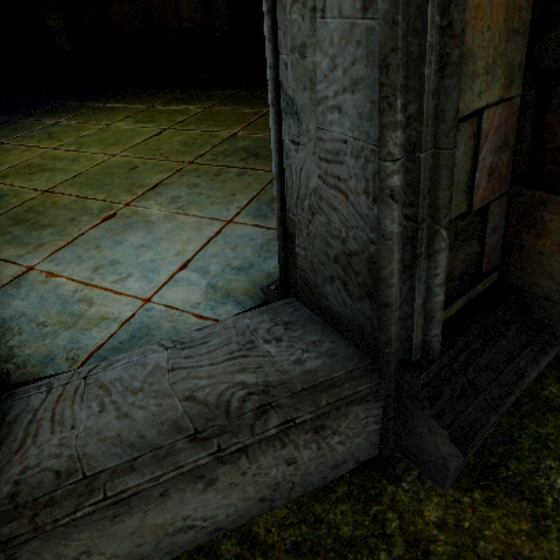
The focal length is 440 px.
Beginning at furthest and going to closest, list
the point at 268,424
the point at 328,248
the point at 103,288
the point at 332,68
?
the point at 103,288, the point at 328,248, the point at 268,424, the point at 332,68

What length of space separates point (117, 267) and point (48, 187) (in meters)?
2.06

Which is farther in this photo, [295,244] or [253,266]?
[253,266]

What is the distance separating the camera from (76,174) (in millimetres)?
4760

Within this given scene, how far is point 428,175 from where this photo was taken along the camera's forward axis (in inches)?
60.4

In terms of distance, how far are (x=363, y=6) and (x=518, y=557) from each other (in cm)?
200

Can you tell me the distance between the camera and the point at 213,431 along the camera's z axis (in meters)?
1.75

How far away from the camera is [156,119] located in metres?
6.52

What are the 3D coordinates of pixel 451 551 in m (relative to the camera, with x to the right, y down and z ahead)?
(0.63, 1.00, 1.88)

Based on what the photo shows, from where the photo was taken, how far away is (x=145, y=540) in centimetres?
177

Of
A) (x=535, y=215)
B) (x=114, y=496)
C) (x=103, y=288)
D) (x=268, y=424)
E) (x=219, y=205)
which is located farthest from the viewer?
(x=219, y=205)

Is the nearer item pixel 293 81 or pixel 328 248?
pixel 293 81

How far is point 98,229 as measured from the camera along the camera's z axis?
144 inches

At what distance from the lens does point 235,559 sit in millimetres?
1927

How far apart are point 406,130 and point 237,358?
3.95ft

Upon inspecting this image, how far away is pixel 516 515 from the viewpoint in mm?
1940

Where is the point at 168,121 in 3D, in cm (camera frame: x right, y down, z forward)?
(-170, -242, 634)

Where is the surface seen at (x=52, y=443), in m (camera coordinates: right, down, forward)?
(-0.88, 0.62, 1.71)

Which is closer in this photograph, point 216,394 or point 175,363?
point 216,394

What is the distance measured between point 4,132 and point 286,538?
7.14 meters

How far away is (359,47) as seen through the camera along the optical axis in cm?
136

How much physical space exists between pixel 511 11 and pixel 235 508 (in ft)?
7.31

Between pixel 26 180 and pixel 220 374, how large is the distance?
4.07 meters
